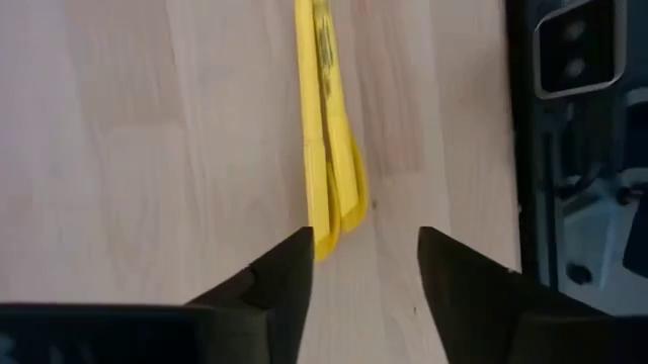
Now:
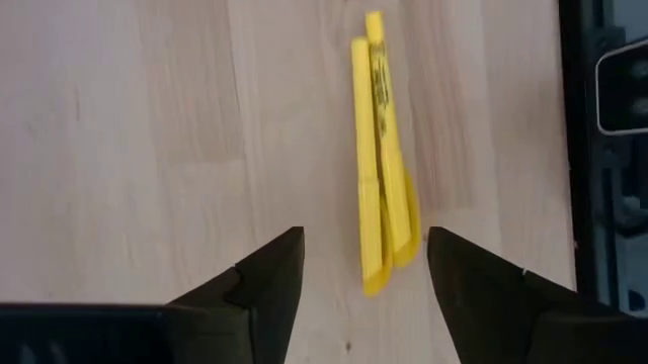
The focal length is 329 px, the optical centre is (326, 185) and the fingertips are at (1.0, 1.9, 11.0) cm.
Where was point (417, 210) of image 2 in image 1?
[365, 176]
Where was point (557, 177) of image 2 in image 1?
[501, 142]
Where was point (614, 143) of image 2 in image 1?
[552, 107]
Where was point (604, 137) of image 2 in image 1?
[543, 101]
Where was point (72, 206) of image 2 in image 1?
out of view
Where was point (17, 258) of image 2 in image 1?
out of view
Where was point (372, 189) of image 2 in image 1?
[317, 152]
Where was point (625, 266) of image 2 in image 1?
[563, 234]
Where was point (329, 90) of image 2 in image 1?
[270, 46]
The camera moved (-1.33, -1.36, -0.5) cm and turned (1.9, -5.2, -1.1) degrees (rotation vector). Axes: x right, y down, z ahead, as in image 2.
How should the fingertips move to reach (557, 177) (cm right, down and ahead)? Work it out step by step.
In image 1: (501, 142)
Lens distortion: small
Corrected for the turn = (501, 142) rotated by (-1.9, 5.2, 1.1) degrees = (541, 155)
Shift in y = 155 - 177 = -22 px
Pixels from centre = 155 - 185 = -30 px
Depth = (focal length * move down - pixels from centre * move ahead) / shift = (329 * (-1.36) - (-30) * (-0.5)) / (-22) = (-447.44 - 15) / (-22) = -462.44 / (-22) = 21.0 cm
Right of the camera ~ 14.9 cm
Down from the camera ~ -0.5 cm
From the fingertips = (right, down, depth) - fingertips = (14.9, -0.5, 21.0) - (1.0, 1.9, 11.0) = (13.9, -2.4, 10.0) cm
Would closing now pinch that exact spot? no
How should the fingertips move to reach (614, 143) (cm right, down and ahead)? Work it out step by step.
In image 1: (552, 107)
Lens distortion: small
Corrected for the turn = (552, 107) rotated by (-1.9, 5.2, 1.1) degrees = (599, 118)
Shift in y = 118 - 143 = -25 px
Pixels from centre = 118 - 185 = -67 px
Depth = (focal length * move down - pixels from centre * move ahead) / shift = (329 * (-1.36) - (-67) * (-0.5)) / (-25) = (-447.44 - 33.5) / (-25) = -480.94 / (-25) = 19.2 cm
Right of the camera ~ 17.0 cm
Down from the camera ~ -2.5 cm
From the fingertips = (right, down, depth) - fingertips = (17.0, -2.5, 19.2) - (1.0, 1.9, 11.0) = (16.0, -4.4, 8.2) cm
Would closing now pinch that exact spot? no
